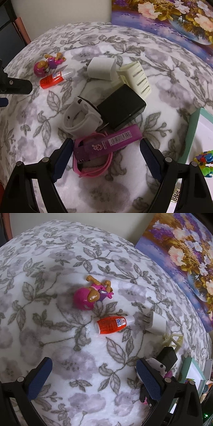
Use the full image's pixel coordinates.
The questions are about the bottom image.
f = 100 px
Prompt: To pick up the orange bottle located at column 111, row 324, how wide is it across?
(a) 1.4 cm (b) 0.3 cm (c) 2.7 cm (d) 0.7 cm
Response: c

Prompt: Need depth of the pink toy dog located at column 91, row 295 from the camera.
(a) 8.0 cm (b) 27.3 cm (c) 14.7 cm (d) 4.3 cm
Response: c

